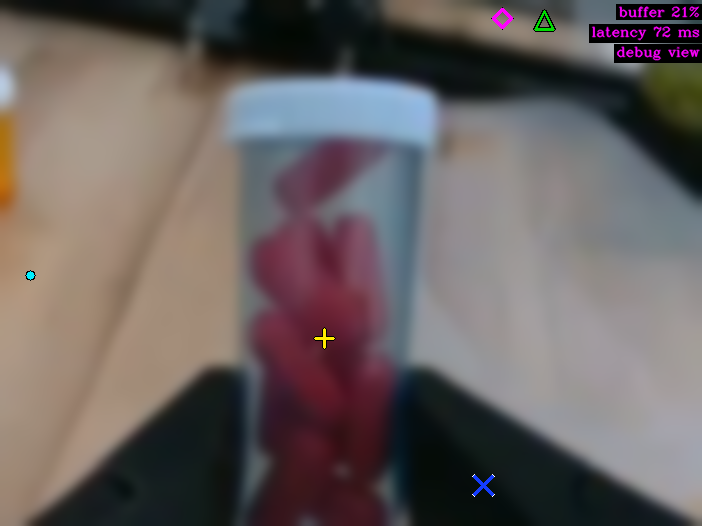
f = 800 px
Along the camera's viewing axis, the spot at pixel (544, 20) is 717mm out.
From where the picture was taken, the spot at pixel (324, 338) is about 96mm away.
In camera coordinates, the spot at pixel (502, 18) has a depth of 706mm.
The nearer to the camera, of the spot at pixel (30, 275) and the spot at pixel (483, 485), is the spot at pixel (483, 485).
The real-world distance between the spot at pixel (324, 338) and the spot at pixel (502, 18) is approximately 661mm.
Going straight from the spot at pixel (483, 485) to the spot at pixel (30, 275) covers 340mm.
